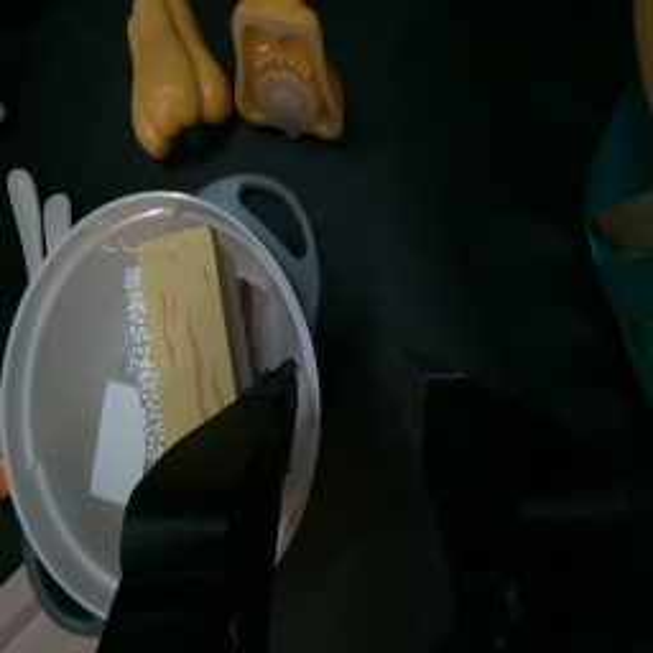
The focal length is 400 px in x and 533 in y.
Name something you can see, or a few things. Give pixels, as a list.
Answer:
- handle [269, 225]

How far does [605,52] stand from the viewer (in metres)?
0.187

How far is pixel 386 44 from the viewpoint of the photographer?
0.192 m

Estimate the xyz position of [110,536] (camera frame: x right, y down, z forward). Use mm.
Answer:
(-84, 61, 153)

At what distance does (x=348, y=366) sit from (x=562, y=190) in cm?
11.8

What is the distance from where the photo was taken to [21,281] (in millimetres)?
196

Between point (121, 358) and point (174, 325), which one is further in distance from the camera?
point (121, 358)

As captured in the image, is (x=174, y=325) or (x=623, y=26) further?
(x=623, y=26)

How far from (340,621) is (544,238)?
167mm

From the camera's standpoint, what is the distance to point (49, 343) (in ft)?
0.497

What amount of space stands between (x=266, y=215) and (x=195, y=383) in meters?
0.085

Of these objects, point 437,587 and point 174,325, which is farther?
point 437,587

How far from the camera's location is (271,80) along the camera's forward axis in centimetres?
15.8

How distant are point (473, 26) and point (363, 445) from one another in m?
0.159

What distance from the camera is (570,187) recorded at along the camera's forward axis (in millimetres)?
187

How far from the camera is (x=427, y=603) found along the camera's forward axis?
188 millimetres

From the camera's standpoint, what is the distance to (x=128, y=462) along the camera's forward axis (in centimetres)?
15.6

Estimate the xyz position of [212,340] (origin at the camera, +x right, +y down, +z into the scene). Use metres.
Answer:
(-0.037, 0.004, 0.128)
